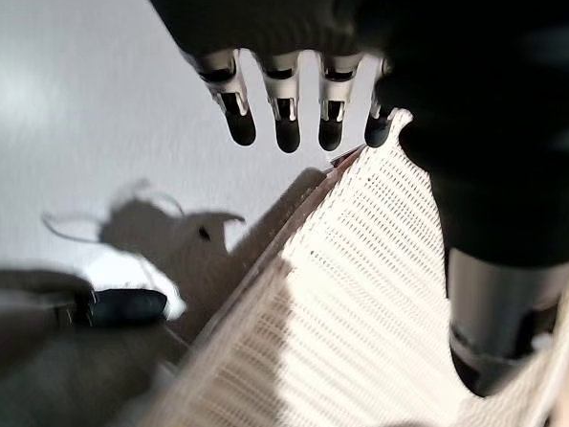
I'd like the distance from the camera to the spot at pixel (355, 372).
0.316 m
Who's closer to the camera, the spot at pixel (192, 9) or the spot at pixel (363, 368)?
The spot at pixel (192, 9)
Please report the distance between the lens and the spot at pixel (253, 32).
0.073 m
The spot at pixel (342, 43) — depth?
0.069 m
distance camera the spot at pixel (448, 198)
0.063 m
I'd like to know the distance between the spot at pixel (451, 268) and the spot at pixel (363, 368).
0.298 m
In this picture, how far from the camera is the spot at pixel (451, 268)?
0.071 m
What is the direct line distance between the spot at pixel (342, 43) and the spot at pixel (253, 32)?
0.021 m
